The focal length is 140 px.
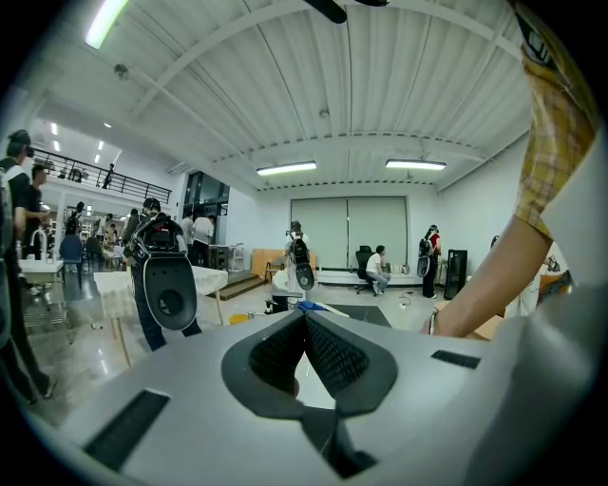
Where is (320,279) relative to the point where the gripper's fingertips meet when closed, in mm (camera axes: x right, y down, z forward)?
(524, 1128, 4272)

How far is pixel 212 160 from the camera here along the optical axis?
112.10 inches

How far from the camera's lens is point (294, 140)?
2373 millimetres

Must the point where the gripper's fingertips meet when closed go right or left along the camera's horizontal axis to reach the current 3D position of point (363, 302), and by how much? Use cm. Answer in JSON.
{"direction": "right", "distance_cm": 130.7}

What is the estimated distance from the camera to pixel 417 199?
376.2cm

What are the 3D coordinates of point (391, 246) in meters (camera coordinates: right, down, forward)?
(2.728, 0.143, 4.050)

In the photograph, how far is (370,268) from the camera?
3355 millimetres

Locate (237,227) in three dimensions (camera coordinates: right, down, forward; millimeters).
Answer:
(-2481, -538, 5095)

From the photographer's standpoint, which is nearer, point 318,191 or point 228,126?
point 228,126

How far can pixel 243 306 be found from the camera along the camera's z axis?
2631 millimetres

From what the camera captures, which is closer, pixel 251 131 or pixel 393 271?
pixel 251 131

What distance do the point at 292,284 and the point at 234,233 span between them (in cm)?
357.1

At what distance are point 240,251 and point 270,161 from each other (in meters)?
3.191

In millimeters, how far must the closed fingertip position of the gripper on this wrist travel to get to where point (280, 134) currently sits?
2917

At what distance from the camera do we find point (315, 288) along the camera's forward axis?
13.063 feet

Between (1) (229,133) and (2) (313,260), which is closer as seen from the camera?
(1) (229,133)

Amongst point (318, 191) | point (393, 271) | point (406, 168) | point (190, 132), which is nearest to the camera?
point (190, 132)

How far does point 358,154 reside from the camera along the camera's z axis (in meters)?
2.736

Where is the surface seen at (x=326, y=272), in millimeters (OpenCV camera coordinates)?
(704, 966, 4357)

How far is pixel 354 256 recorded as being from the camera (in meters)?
4.304

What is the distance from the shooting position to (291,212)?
4841 millimetres

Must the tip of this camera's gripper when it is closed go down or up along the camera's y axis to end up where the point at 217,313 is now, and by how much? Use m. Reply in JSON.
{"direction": "down", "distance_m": 1.261}

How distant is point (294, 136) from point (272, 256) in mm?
3475

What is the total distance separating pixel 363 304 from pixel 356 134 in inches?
131.18

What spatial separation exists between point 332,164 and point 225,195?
421.5 centimetres

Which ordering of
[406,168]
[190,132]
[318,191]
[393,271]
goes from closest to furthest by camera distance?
[190,132], [406,168], [393,271], [318,191]

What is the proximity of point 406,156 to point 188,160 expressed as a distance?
183.21 inches
